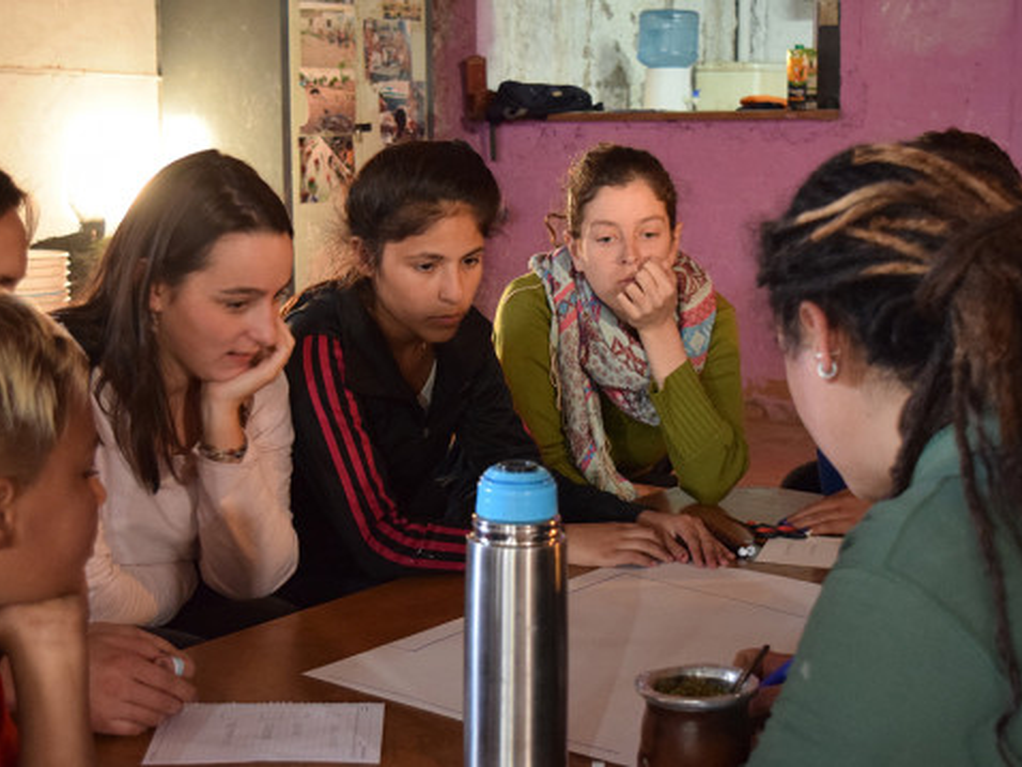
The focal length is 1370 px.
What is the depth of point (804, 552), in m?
1.834
